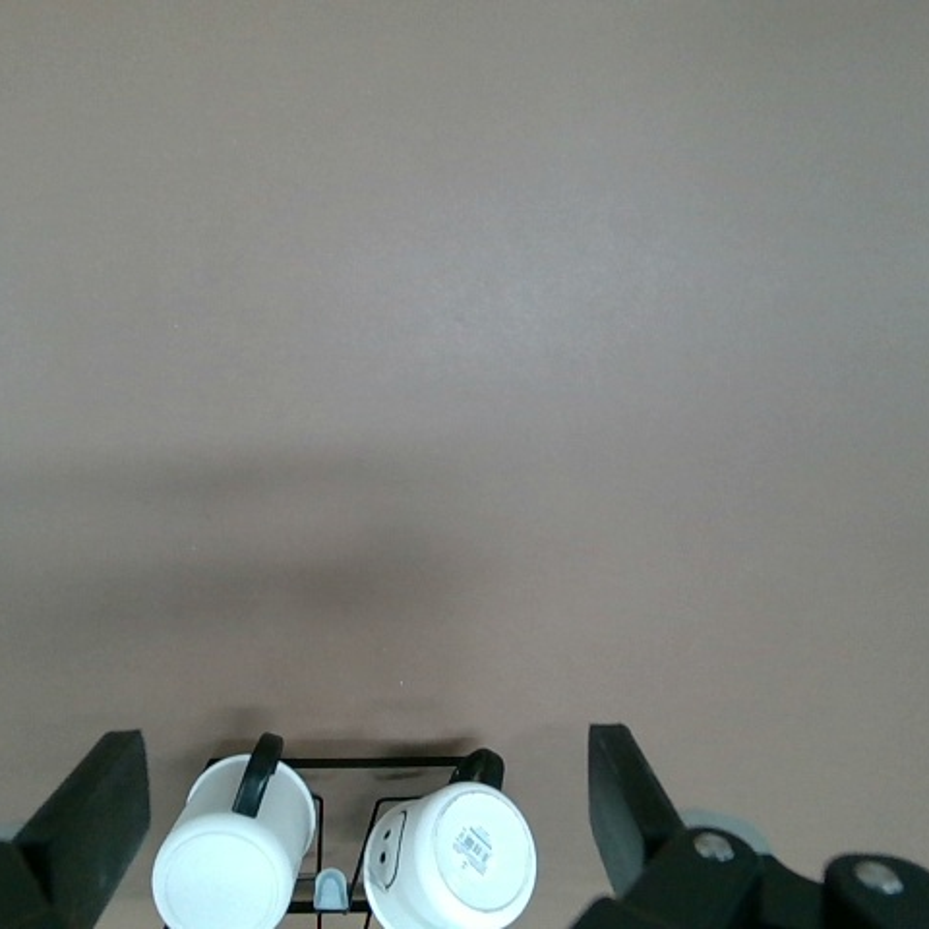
How far forward is the white mug seen at 449,852, measured from the fingertips along where the gripper points? Roughly is fine.
27 centimeters more.
What side-to-side motion aligns the claw with the white mug seen at 449,852? Roughly is fine.
Approximately 3 centimeters to the right.
Do the fingers need to come up or go down in the wrist cam's view to aim at the white mug seen at 449,852?
Go down to aim at the white mug seen at 449,852.
